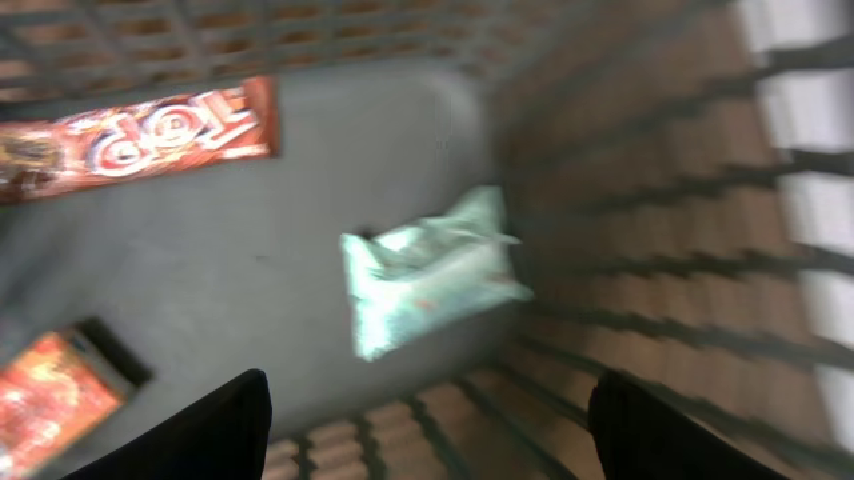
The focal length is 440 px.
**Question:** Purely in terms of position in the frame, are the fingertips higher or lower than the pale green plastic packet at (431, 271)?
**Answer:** Lower.

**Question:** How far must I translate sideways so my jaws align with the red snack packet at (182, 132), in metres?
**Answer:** 0.149 metres to the left.

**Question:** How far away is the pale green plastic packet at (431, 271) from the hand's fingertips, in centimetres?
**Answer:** 19.8 centimetres.

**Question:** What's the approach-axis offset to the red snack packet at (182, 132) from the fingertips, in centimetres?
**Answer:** 19.0 centimetres.

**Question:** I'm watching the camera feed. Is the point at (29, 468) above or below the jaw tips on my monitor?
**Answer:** Below.

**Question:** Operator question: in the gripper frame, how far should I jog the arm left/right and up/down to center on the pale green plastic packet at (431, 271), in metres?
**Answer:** 0.001 metres to the right, 0.075 metres down.

